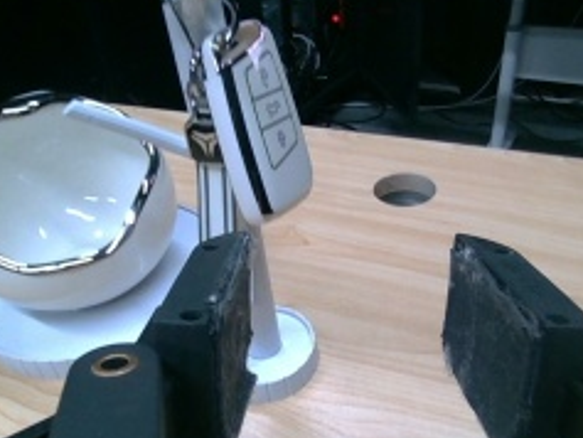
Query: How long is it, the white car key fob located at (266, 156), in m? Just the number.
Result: 0.063
